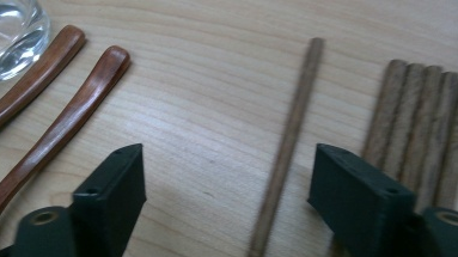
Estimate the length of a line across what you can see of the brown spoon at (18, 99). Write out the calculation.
Physical span ~ 1.2 cm
Edges: (9, 90), (25, 105)
Apparent span = sqrt((25 - 9)**2 + (105 - 90)**2) = 22 px
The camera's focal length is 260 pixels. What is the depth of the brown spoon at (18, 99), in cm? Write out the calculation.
Distance from the camera = focal length * physical span / apparent span = 260 * 1.2 / 22 = 14.2 cm
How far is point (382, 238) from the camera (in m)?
0.07
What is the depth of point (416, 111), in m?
0.11
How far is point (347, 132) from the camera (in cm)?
11.8
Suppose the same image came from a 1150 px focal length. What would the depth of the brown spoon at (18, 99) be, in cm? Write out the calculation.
Distance from the camera = focal length * physical span / apparent span = 1150 * 1.2 / 22 = 62.7 cm
